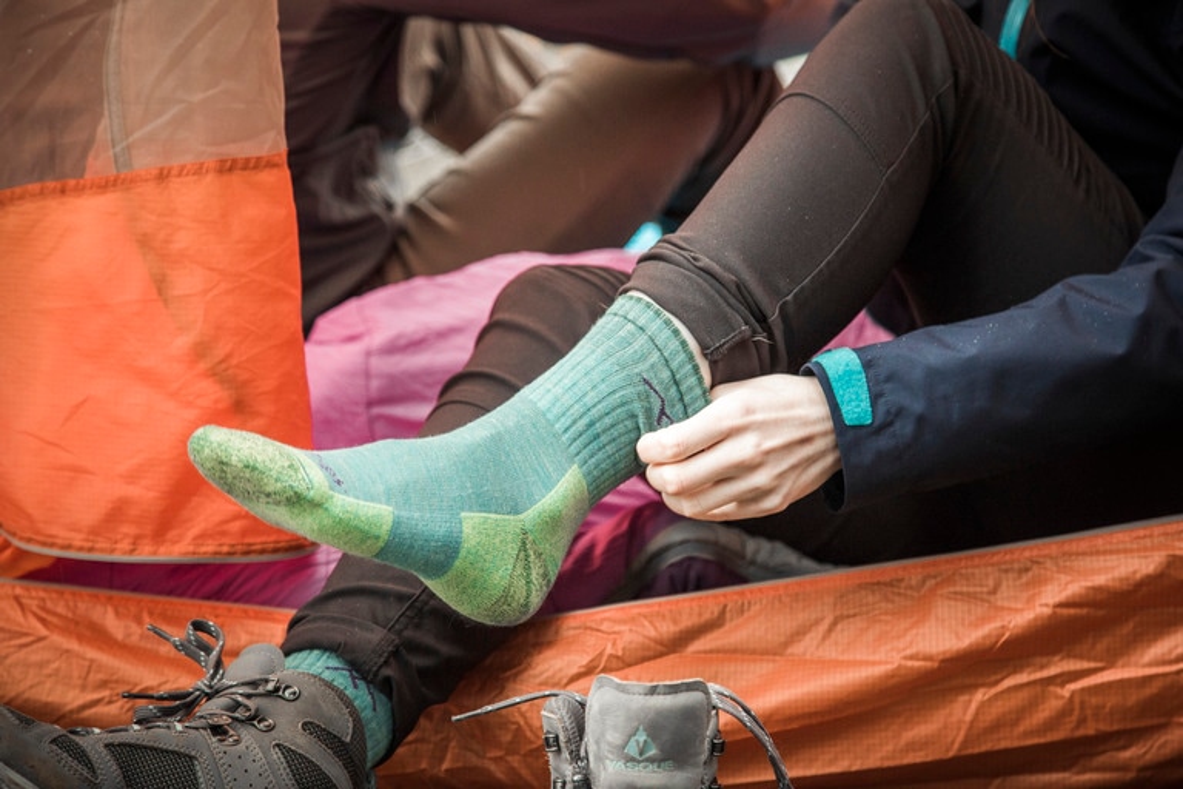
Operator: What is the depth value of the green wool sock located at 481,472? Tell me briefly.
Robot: The camera is 1096 millimeters from the green wool sock located at 481,472.
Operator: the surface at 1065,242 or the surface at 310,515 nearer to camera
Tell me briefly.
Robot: The surface at 310,515, by the look of it.
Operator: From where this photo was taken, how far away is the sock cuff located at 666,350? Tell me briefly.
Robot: Maybe 1107 millimeters.
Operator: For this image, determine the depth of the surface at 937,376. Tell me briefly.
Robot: 1113 millimeters, roughly.
